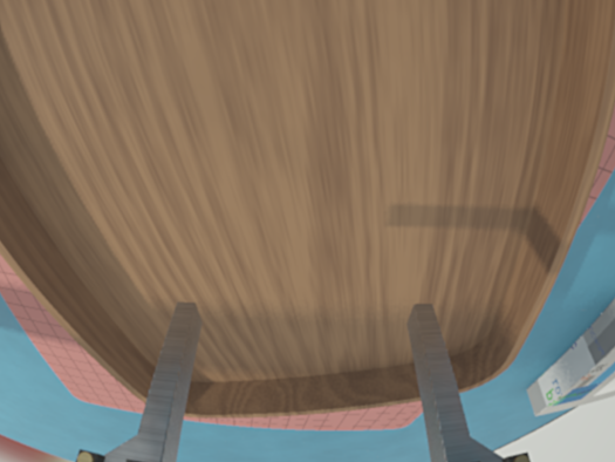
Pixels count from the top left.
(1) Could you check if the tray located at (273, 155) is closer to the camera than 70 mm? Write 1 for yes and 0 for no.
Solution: 0
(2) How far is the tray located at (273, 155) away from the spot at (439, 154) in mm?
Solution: 66
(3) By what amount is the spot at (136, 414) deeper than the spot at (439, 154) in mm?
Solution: 191
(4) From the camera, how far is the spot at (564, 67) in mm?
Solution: 111
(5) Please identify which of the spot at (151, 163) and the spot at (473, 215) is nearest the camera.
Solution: spot at (151, 163)
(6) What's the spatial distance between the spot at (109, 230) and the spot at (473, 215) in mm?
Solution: 174
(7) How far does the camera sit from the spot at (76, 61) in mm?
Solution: 110
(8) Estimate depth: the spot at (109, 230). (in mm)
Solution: 163
